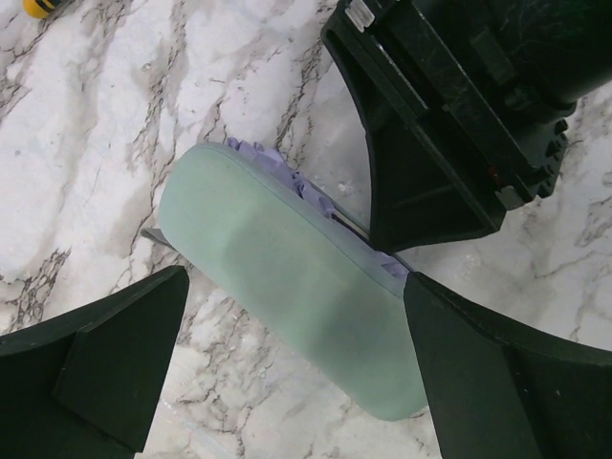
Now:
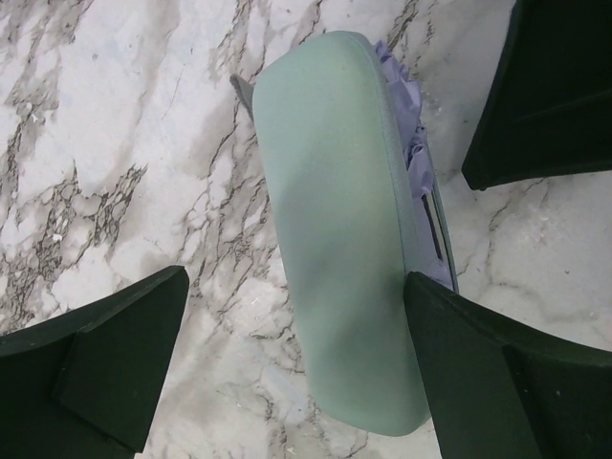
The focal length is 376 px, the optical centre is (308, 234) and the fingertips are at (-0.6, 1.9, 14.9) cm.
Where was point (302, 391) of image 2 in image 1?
[231, 451]
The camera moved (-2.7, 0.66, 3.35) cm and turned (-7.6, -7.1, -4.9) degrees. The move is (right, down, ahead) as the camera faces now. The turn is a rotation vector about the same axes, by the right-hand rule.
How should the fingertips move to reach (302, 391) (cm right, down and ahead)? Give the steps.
Match in image 1: (231, 451)
Lens distortion: small
Corrected for the turn = (231, 451) rotated by (7.6, 7.1, 4.9) degrees = (267, 381)
Shift in x = 267 - 302 = -35 px
Pixels from centre = 267 - 308 = -41 px
Depth = (focal length × move right - pixels from centre × move ahead) / shift = (376 × (-2.7) - (-41) × 3.35) / (-35) = (-1015.2 - (-137.35)) / (-35) = -877.85 / (-35) = 25.1 cm
Right of the camera = (x - centre x) × depth / focal length = (302 - 308) × 25.1 / 376 = -0.4 cm
Down from the camera = (y - centre y) × depth / focal length = (391 - 234) × 25.1 / 376 = 10.5 cm
From the fingertips = (right, down, depth) - fingertips = (-0.4, 10.5, 25.1) - (-0.6, 1.9, 14.9) = (0.2, 8.6, 10.2) cm
Between the fingers? no
